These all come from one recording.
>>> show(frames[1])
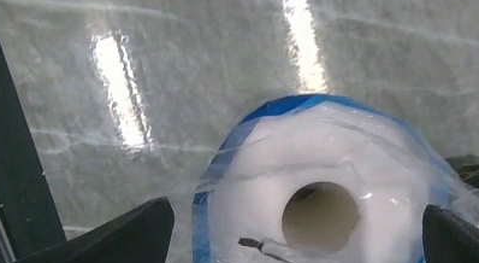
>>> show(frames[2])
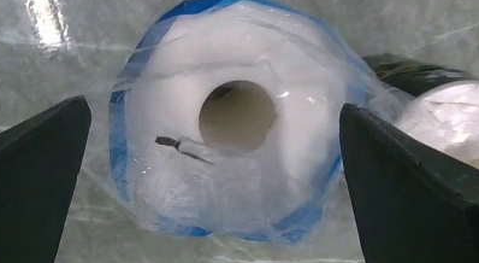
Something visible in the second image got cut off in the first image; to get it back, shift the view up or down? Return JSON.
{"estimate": "down"}
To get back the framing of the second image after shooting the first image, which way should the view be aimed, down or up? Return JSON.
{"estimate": "down"}
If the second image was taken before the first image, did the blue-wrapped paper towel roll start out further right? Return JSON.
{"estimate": "no"}
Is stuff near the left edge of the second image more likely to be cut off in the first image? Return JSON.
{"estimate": "no"}
